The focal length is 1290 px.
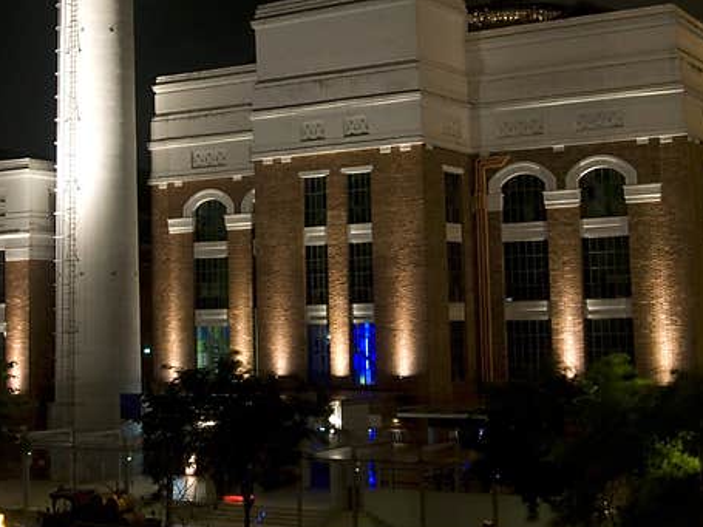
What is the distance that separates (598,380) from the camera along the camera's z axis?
3069cm

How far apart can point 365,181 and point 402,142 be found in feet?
7.52

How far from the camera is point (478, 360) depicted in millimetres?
48639

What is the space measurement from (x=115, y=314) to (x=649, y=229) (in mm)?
20655

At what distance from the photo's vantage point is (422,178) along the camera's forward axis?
152 ft

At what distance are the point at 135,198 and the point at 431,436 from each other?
15.8 metres

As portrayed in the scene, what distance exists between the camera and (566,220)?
4724cm

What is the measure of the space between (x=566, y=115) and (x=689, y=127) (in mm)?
4302

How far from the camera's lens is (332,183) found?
159ft

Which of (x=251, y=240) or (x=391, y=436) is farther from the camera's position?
(x=251, y=240)

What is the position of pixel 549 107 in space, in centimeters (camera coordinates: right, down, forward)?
(722, -572, 4779)

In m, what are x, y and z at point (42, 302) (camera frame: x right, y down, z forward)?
(-14.18, 1.79, 58.66)

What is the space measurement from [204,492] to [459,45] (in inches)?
760

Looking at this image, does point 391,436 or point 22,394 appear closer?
point 391,436

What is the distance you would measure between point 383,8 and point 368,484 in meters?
17.7

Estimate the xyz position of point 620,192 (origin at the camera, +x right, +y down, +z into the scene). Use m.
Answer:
(9.51, -2.54, 46.62)

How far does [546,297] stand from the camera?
4784 centimetres

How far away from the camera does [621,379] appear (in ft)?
102

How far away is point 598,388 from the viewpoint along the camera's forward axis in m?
29.9

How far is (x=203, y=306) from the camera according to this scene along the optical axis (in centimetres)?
5337
